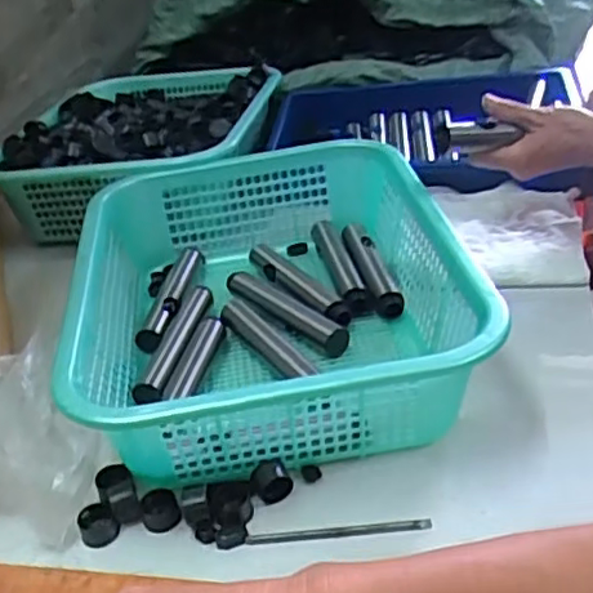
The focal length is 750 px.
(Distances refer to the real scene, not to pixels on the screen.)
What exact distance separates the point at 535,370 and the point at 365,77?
49.1 cm

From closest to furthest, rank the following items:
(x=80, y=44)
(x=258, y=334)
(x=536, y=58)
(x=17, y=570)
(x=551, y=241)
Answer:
(x=17, y=570) → (x=258, y=334) → (x=551, y=241) → (x=536, y=58) → (x=80, y=44)

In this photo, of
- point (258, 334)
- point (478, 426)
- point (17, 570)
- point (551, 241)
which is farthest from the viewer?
point (551, 241)

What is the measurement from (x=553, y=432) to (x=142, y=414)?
28.9cm

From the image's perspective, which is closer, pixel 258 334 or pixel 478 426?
pixel 478 426

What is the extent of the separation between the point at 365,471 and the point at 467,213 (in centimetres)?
35.3

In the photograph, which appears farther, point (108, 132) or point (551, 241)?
point (108, 132)

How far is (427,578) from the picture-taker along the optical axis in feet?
1.130

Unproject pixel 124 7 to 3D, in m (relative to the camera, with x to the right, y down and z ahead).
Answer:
(-0.273, -0.457, 1.208)

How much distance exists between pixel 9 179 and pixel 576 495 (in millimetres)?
609

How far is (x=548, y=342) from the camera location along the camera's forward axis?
2.055ft

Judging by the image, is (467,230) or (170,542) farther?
(467,230)

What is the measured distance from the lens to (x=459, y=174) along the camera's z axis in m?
0.792

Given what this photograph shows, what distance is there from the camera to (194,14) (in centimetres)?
101.9

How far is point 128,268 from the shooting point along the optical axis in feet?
2.382

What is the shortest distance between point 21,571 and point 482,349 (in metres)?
0.318

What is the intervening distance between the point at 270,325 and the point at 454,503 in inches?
9.05

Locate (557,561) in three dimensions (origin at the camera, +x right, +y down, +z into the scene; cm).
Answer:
(12.4, 12.6, 35.3)

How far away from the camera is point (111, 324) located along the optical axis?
613 mm

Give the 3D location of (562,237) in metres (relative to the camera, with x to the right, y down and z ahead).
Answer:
(0.247, -0.054, 0.712)

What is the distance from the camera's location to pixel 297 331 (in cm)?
63.7

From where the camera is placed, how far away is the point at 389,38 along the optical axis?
0.986 meters

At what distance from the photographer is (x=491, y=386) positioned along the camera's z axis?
58.2 centimetres
